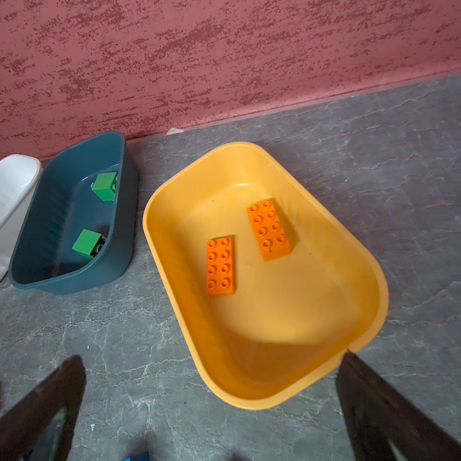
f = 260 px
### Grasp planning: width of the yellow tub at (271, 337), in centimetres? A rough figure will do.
Around 16 cm.

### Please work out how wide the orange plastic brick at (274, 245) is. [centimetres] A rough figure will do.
Around 3 cm.

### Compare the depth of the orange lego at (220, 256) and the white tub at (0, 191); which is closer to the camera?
The orange lego.

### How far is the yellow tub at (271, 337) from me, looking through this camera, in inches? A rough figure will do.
Around 10 in.

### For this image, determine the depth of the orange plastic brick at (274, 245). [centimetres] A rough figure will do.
Around 28 cm.

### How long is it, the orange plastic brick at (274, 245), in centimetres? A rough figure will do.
Around 7 cm.

